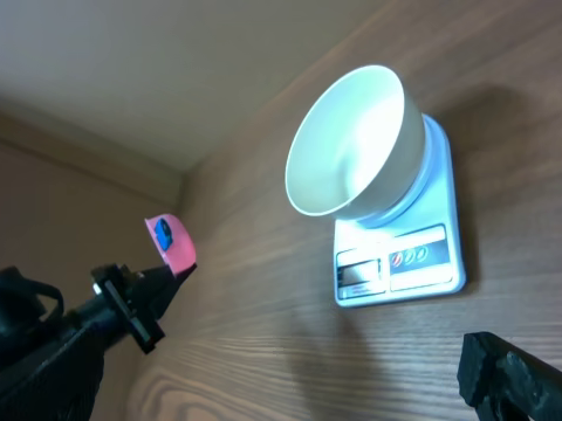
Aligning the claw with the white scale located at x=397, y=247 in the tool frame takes 0.110m to the right and 0.124m down.
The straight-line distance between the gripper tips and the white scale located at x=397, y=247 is 0.312m.
